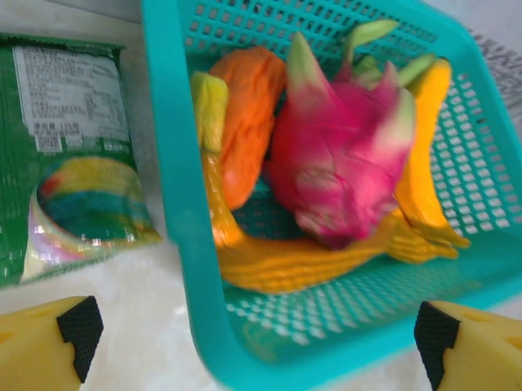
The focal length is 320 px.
> If the camera pans right, will the green packet at <69, 147> drift toward the middle of the frame?
no
> With the camera held level facing north, which way from centre lies the green packet at <69, 147>, east or west?
west
